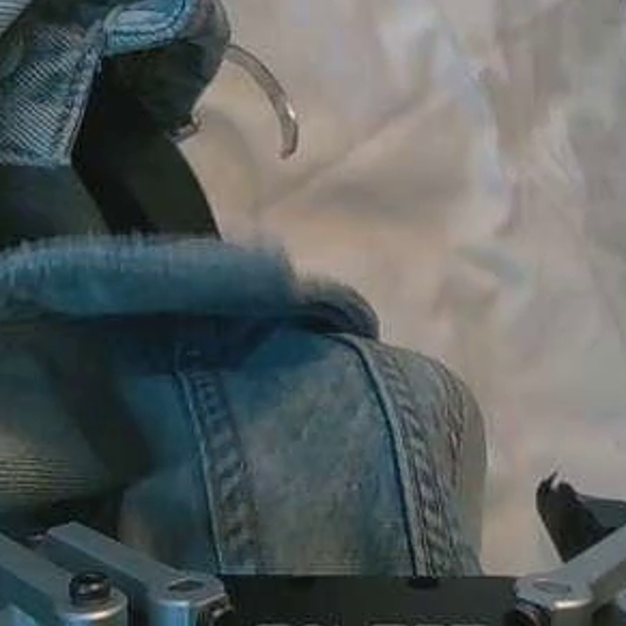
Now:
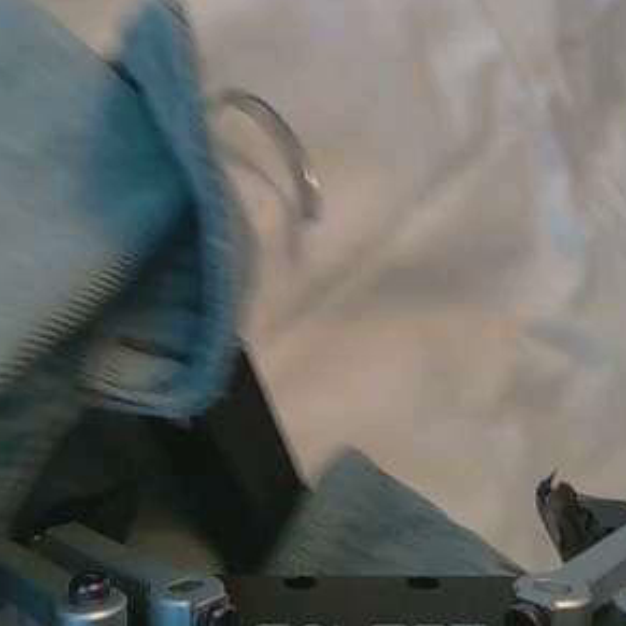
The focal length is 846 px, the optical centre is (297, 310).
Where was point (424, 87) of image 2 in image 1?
[372, 47]
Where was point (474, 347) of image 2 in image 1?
[412, 256]
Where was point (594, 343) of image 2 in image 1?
[520, 268]
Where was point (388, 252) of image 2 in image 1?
[339, 171]
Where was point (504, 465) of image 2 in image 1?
[436, 350]
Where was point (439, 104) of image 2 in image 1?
[385, 62]
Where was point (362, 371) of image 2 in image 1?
[317, 258]
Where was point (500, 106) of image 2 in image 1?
[438, 69]
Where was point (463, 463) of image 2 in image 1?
[401, 342]
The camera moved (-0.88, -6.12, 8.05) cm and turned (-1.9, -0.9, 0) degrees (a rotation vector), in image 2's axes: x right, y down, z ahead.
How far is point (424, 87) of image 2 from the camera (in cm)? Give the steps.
Match in image 1: (372, 47)
Lens distortion: small
Corrected for the turn = (372, 47) rotated by (1.9, 0.9, 0) degrees = (386, 15)
Parallax in y = 15 - 87 = -72 px
Pixels from centre = 15 - 310 = -295 px
Depth = (focal length * move down - pixels from centre * move ahead) / parallax = (846 * (-6.12) - (-295) * 8.05) / (-72) = (-5177.52 - (-2374.75)) / (-72) = -2802.77 / (-72) = 38.9 cm
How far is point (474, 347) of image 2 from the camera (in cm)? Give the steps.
Match in image 1: (412, 256)
Lens distortion: small
Corrected for the turn = (412, 256) rotated by (1.9, 0.9, 0) degrees = (426, 228)
Parallax in y = 228 - 347 = -119 px
Pixels from centre = 228 - 310 = -82 px
Depth = (focal length * move down - pixels from centre * move ahead) / parallax = (846 * (-6.12) - (-82) * 8.05) / (-119) = (-5177.52 - (-660.1)) / (-119) = -4517.42 / (-119) = 38.0 cm
